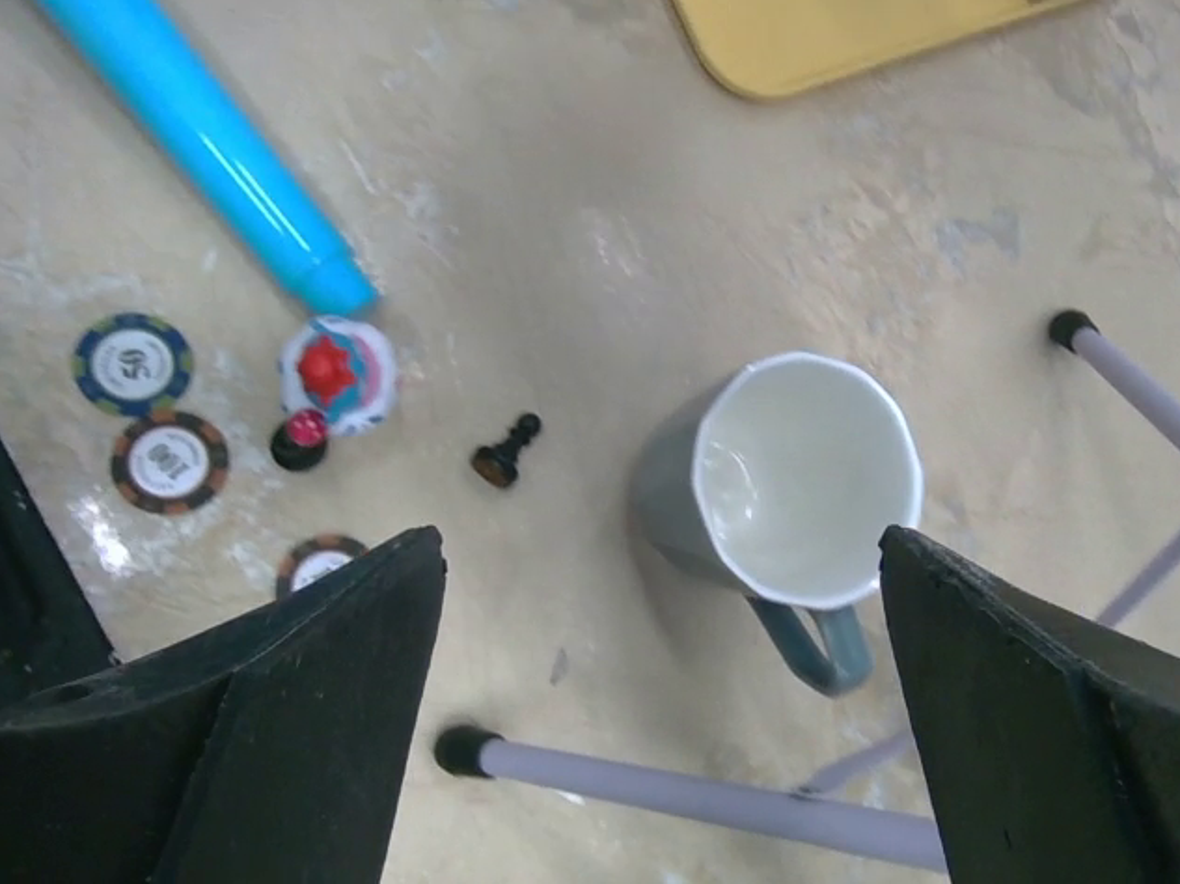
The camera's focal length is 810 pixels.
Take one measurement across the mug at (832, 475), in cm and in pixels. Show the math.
True span ~ 8.3 cm
Endpoints: (733, 586), (896, 404)
Apparent span = sqrt((896 - 733)**2 + (586 - 404)**2) = 244 px
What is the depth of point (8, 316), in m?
0.296
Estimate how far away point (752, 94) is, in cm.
39.1
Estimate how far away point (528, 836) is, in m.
0.333
